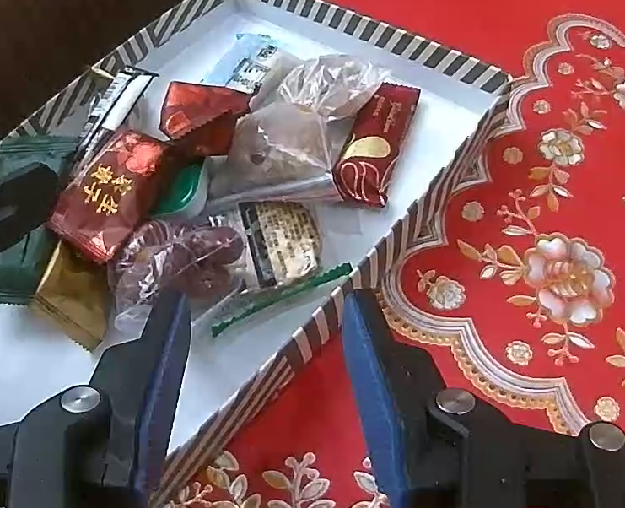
Measure the spot at pixel 239,486 to the spot at pixel 529,161, straight line. (in mm) Digits only. 216
Looking at this photo, what's the depth of the spot at pixel 529,161? (in mm) Digits only. 264
what is distance of the spot at pixel 239,486 to the camera
(in mm) Digits only. 202
For this image, determine the depth of the spot at pixel 277,464. (in mm) Digits only. 205
Please compute the straight-line distance between the spot at pixel 234,297 and the spot at pixel 53,353. (in mm) Digits only. 108
please estimate depth for the spot at pixel 338,186
(in mm) Digits only. 261
